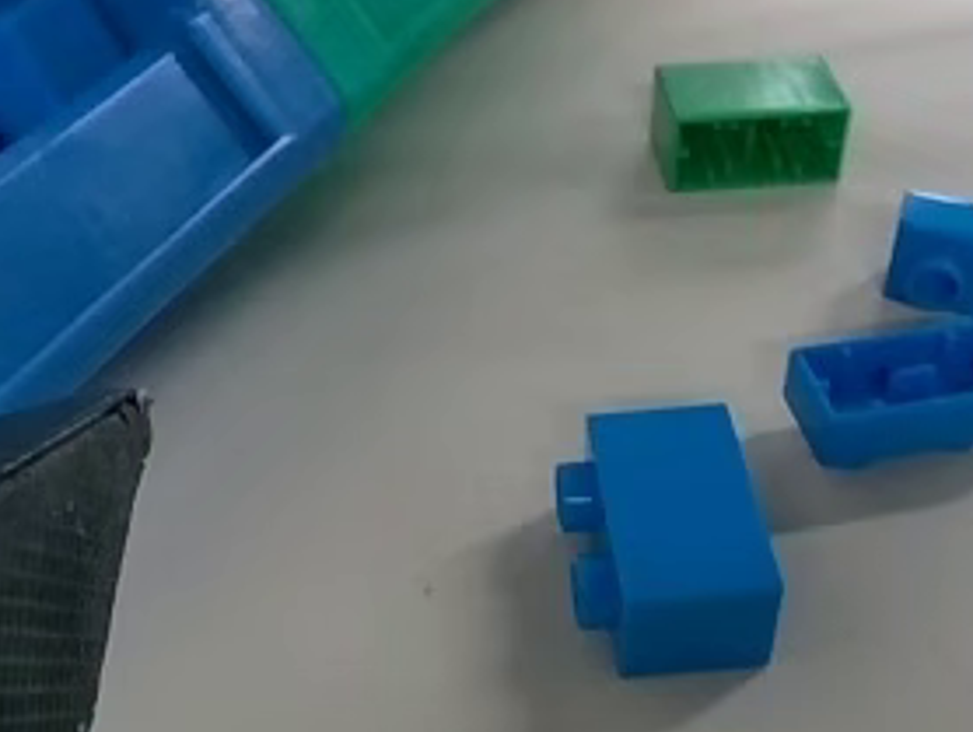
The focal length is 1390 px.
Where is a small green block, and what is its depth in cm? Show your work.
Location: (750, 120)
Opposite edges: (651, 129), (847, 118)
Apparent size = sqrt((847 - 651)^2 + (129 - 118)^2) = 196 px
Physical size: about 3.6 cm
Distance = focal length * physical size / apparent size = 1390 * 3.6 / 196 = 25.5 cm
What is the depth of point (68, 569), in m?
0.09
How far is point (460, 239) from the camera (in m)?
0.24
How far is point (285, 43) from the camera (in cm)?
21.0
